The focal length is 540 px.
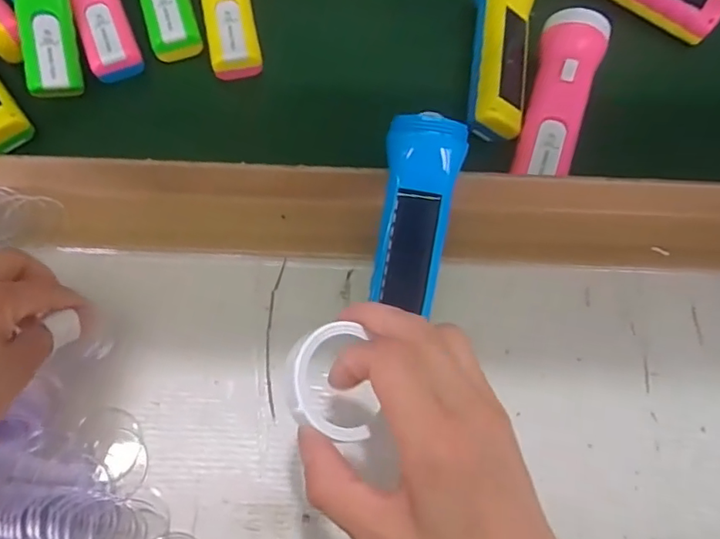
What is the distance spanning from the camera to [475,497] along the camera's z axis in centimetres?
20.4

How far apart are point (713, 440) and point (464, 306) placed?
18.0cm

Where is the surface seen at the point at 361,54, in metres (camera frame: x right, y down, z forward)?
(0.001, -0.218, 0.530)

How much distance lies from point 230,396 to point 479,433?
0.670 ft

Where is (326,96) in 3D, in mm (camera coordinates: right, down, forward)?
(-35, -180, 546)

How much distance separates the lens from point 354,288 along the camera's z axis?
391 millimetres

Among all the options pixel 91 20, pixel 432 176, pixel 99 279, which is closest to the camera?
pixel 432 176

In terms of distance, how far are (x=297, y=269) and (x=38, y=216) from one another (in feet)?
0.656

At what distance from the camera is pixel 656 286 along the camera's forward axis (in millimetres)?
400

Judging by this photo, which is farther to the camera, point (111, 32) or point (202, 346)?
point (111, 32)

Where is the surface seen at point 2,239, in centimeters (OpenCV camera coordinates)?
(-26.4, -2.2, 37.9)

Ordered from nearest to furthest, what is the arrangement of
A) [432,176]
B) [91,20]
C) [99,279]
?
[432,176], [99,279], [91,20]

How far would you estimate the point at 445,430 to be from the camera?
8.04 inches

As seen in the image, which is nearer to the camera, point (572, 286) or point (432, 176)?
point (432, 176)

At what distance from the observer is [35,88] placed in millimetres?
407

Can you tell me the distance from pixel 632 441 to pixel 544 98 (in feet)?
0.835

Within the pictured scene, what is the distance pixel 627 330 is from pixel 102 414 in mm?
364

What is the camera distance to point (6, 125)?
395 millimetres

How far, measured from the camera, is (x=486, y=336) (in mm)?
385

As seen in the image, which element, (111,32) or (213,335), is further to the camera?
(111,32)

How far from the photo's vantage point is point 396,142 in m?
0.340

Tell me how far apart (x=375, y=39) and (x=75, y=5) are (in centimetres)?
27.4

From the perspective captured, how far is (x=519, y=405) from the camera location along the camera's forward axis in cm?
37.6
